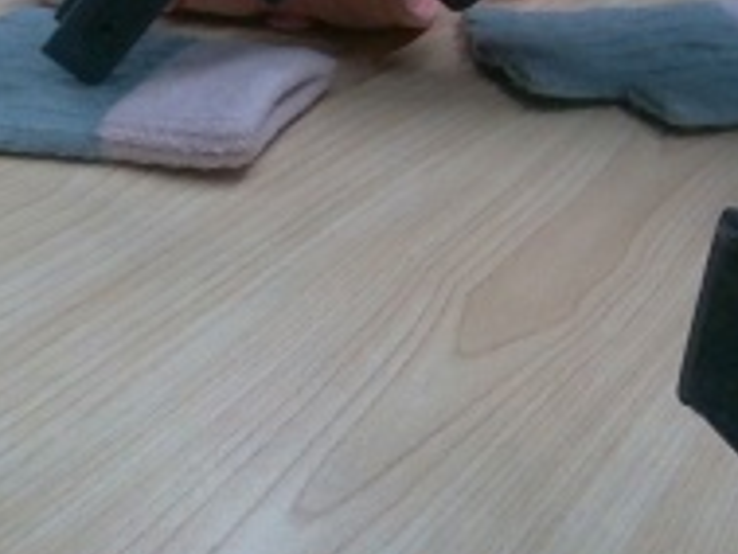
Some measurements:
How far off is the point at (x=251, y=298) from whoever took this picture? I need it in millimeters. 213
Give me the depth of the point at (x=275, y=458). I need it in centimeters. 17.3
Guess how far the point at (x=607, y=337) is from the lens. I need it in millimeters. 215
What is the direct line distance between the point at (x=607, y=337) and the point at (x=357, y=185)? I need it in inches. 3.4
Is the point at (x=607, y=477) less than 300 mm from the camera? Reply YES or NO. YES.
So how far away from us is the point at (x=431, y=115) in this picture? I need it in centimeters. 30.6
